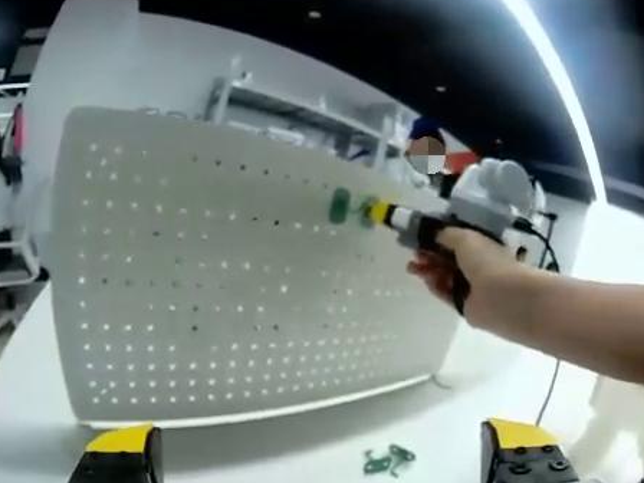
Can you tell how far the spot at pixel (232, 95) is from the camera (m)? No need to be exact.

2.21

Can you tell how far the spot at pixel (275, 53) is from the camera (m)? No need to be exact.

2.64

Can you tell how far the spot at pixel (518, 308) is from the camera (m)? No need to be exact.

0.19

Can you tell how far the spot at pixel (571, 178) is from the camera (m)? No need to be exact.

3.82

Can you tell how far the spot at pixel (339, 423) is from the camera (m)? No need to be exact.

0.41

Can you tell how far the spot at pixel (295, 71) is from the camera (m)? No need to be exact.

2.80

